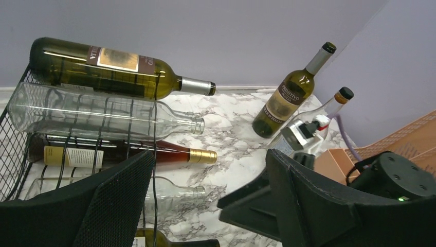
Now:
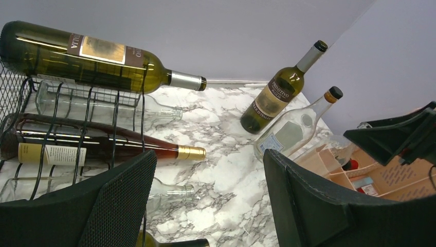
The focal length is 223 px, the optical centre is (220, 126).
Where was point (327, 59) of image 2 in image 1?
[340, 62]
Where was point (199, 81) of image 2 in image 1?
[209, 86]
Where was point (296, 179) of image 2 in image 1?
on the gripper
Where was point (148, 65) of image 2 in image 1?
[160, 72]
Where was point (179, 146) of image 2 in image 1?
[191, 150]
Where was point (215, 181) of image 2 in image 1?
[227, 184]
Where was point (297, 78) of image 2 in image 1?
[307, 81]
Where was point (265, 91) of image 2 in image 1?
[275, 95]
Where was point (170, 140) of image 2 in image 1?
[182, 144]
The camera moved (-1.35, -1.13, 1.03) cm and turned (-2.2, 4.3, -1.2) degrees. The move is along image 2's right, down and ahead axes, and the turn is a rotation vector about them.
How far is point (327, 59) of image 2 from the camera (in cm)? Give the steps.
In image 1: (340, 62)
Lens distortion: small
With the camera's turn undone = (340, 62) rotated by (2.2, -4.3, 1.2) degrees = (322, 57)
Parallax in x = 322 - 327 = -5 px, too small to triangulate
Estimated depth ≈ 89.7 cm
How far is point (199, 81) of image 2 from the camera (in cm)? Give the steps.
In image 1: (209, 86)
Lens distortion: small
With the camera's turn undone = (209, 86) rotated by (2.2, -4.3, 1.2) degrees = (193, 76)
Parallax in x = 193 - 199 = -6 px, too small to triangulate
Estimated depth ≈ 41.5 cm
